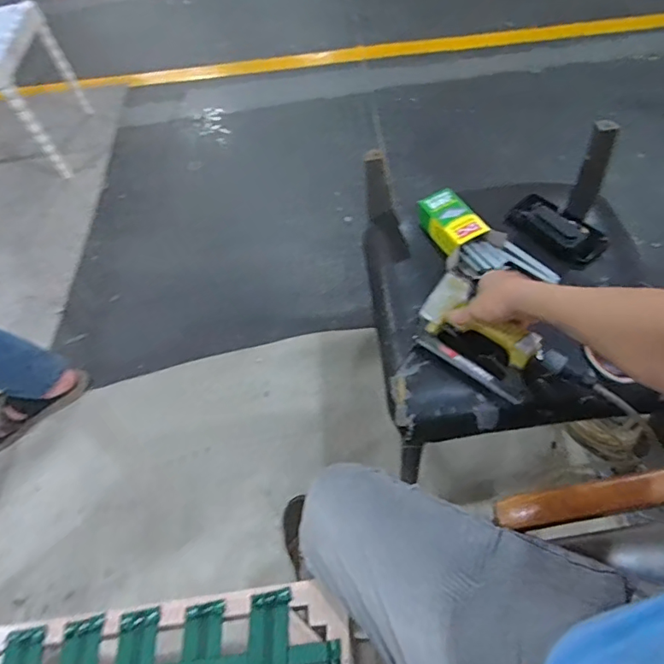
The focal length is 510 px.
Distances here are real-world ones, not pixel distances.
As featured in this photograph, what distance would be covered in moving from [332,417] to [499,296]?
0.683 metres

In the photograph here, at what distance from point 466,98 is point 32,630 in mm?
1859

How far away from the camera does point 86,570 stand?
1142mm

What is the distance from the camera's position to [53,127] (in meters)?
2.046

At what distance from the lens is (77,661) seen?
0.640 meters

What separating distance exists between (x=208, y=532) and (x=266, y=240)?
90.9cm

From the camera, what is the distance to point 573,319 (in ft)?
1.653

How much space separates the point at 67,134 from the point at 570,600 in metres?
2.283

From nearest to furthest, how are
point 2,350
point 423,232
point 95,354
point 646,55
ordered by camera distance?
point 423,232 < point 2,350 < point 95,354 < point 646,55

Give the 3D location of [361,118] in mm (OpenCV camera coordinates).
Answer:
(110, -790, 1803)

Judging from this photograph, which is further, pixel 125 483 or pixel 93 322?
pixel 93 322

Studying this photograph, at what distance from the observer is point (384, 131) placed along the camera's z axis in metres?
1.881

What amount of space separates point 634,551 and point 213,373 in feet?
3.195

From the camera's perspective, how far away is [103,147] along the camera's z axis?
1975 millimetres

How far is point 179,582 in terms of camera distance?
105.3 cm

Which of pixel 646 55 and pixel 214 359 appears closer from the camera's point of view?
pixel 214 359

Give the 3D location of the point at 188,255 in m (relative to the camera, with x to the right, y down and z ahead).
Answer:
(-0.459, -0.253, 1.681)

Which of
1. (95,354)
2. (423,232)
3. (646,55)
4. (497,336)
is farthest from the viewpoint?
(646,55)

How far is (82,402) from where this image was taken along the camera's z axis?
1.317 meters

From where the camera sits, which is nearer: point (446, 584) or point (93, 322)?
point (446, 584)

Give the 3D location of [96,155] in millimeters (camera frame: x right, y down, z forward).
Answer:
(-882, -674, 1964)

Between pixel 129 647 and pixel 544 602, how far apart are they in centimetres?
47.1

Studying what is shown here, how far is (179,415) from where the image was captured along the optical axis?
1.261m
